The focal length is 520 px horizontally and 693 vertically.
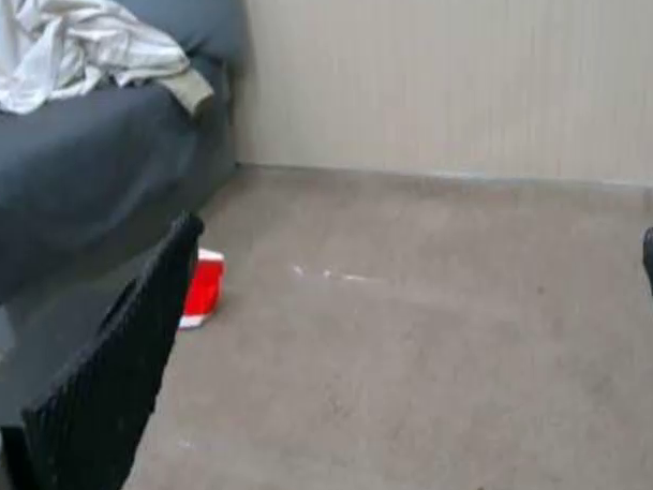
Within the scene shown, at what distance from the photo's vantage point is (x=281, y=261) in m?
1.190

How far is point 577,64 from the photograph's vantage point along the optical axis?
1.169 m

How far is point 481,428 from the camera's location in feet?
2.445

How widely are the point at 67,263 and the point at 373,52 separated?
787 mm

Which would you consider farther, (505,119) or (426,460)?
(505,119)

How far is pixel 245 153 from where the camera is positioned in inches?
63.15

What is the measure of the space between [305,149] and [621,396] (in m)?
0.999

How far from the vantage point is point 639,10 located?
108.2cm

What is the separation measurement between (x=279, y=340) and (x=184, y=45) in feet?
2.279

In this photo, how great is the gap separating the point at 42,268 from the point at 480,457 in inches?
32.56

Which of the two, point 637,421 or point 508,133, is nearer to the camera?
point 637,421

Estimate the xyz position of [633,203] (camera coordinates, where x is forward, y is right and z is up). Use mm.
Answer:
(1152, 717, 73)

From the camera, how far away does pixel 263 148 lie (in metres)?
1.575

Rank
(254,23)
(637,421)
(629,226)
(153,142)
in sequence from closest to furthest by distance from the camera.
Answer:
(637,421), (629,226), (153,142), (254,23)

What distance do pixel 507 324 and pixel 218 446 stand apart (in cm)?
51.0

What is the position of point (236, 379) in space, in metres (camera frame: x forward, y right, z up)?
(0.920, -0.149, -0.173)

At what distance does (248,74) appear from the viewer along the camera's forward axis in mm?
1507

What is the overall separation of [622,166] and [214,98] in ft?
3.335

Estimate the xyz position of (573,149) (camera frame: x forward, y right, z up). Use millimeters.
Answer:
(1236, 610, 176)

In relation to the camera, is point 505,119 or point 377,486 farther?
point 505,119

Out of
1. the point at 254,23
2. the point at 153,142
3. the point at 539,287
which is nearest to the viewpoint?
the point at 539,287

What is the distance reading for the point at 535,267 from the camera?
40.24 inches

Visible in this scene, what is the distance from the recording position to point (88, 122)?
112.1 centimetres
